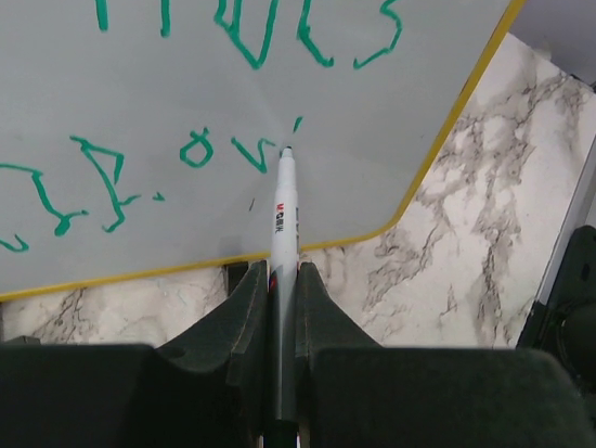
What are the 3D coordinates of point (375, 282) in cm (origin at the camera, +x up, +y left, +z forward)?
(-4.3, -5.6, 30.9)

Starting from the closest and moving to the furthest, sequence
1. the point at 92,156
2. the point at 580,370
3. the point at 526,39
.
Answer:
the point at 92,156
the point at 580,370
the point at 526,39

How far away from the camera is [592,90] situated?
0.46 meters

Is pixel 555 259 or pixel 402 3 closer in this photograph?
pixel 402 3

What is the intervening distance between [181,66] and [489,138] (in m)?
0.31

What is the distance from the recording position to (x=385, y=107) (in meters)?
0.20

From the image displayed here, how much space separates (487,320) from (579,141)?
8.48 inches

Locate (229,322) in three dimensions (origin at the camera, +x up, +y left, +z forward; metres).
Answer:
(-0.021, 0.015, 0.093)

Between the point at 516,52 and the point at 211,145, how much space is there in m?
0.37

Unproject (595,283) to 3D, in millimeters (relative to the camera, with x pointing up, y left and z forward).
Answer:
(-50, -248, 348)

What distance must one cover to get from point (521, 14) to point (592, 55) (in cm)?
8.9

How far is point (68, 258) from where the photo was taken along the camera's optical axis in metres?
0.23

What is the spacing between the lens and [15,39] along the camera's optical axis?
13.1 centimetres

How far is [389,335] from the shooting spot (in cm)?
29.9

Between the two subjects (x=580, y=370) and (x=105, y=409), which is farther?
(x=580, y=370)

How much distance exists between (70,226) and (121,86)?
87 mm

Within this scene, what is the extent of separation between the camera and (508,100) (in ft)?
1.30

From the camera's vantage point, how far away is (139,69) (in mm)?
151

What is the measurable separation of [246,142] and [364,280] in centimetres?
15.6

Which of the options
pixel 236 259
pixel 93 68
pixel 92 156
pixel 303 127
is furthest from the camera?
pixel 236 259

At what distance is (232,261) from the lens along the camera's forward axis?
27.4cm

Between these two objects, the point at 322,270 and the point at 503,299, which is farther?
the point at 503,299

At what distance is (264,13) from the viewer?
147mm
